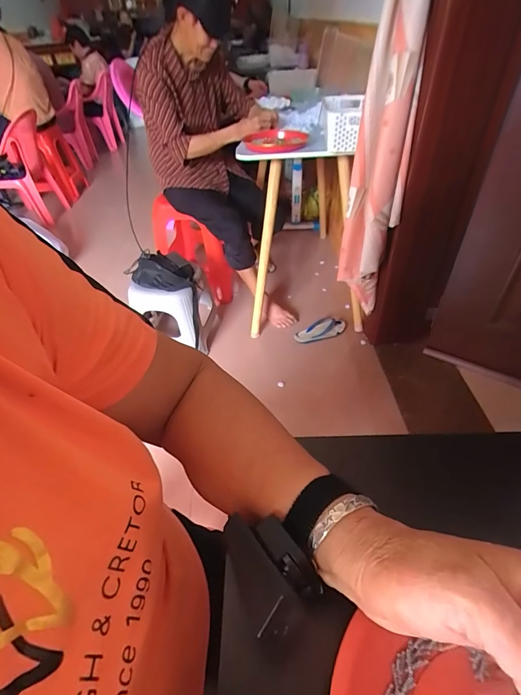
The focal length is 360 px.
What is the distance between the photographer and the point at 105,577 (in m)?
0.205

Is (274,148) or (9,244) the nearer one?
(9,244)

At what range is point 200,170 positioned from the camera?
1486mm

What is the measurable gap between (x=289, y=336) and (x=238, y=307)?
428 mm

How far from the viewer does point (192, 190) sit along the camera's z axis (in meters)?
1.411

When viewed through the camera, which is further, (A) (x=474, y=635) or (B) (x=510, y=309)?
(B) (x=510, y=309)

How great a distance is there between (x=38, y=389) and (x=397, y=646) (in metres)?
0.264

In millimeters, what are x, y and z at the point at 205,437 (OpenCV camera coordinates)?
(-42, 69, 277)

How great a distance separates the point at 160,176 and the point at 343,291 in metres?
0.954

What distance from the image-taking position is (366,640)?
0.716 ft

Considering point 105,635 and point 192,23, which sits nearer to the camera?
point 105,635

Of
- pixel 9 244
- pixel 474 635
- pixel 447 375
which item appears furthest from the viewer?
pixel 447 375

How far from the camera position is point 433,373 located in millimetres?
1382

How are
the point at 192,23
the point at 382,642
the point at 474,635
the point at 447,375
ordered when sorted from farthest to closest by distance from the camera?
the point at 447,375 → the point at 192,23 → the point at 382,642 → the point at 474,635

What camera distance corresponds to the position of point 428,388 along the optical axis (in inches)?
53.87

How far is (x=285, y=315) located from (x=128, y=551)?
148.4 cm

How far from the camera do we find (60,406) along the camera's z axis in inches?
7.84

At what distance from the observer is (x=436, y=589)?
15.7cm

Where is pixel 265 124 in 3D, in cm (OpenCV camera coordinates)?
(1.7, -79.2, 127.6)

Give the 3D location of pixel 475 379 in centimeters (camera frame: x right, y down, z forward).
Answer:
(84.0, 12.6, 140.8)

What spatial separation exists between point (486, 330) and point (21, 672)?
149.1 cm

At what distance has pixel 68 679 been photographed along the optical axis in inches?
6.82

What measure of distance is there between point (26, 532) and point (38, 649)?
0.168ft
